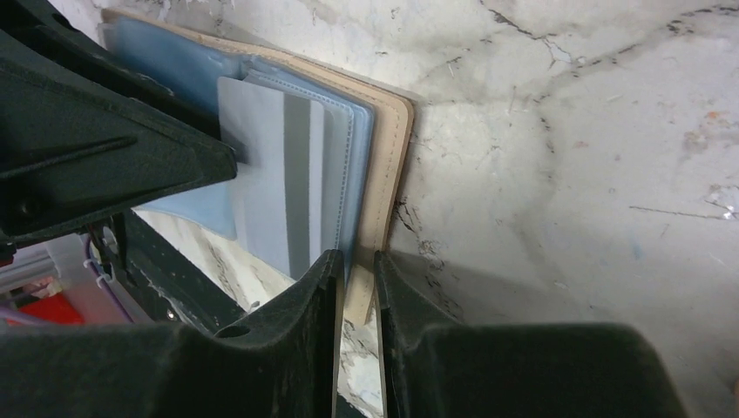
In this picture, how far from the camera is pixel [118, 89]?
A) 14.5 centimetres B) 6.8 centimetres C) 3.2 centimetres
A)

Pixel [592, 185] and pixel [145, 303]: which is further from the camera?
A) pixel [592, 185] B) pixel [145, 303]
B)

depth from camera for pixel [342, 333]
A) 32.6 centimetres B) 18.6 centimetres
B)

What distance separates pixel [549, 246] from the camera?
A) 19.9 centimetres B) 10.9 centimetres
B)

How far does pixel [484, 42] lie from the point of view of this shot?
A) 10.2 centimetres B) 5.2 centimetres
A)

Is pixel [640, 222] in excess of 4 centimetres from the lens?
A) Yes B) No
A)

